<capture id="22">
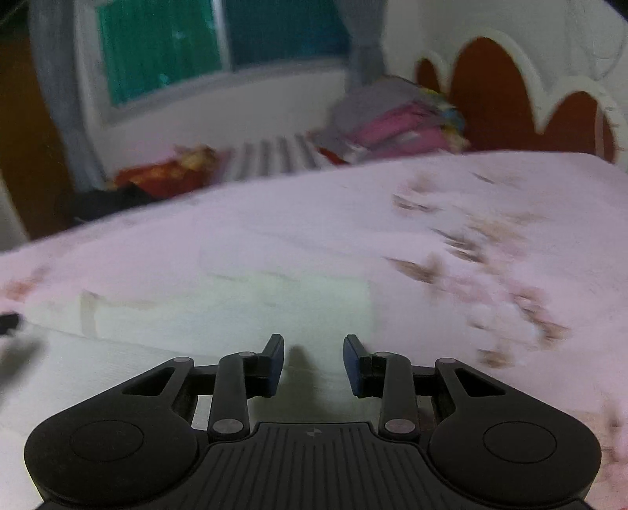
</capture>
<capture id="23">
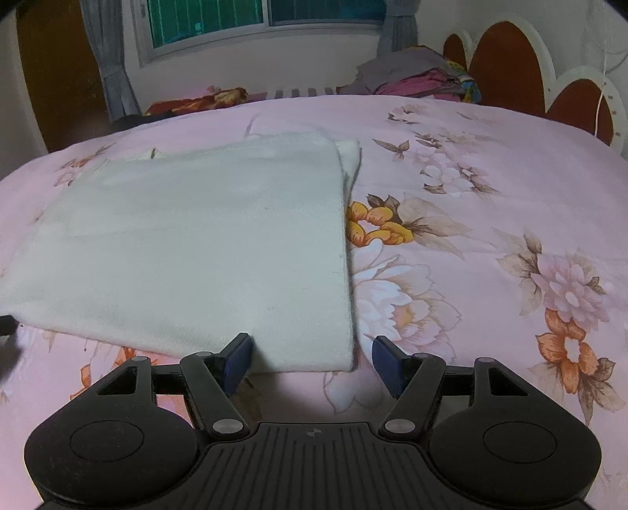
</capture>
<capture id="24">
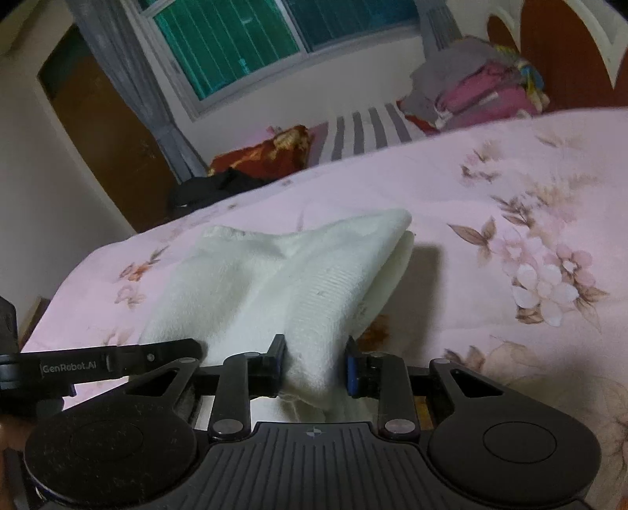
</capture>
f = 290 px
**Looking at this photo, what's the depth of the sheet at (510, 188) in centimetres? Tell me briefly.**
Roughly 25.5 cm.

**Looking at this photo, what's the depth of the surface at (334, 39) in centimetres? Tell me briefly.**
130.1 cm, roughly.

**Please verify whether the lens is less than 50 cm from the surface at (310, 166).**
no

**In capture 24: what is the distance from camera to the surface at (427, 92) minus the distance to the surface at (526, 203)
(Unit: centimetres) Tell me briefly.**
About 84.0 cm further away.

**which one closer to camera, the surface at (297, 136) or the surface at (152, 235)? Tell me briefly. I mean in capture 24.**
the surface at (152, 235)

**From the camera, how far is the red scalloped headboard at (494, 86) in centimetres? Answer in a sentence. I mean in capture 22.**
It's roughly 82.5 cm from the lens.

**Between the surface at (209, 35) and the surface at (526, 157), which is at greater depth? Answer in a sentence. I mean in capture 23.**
The surface at (209, 35) is the farther one.

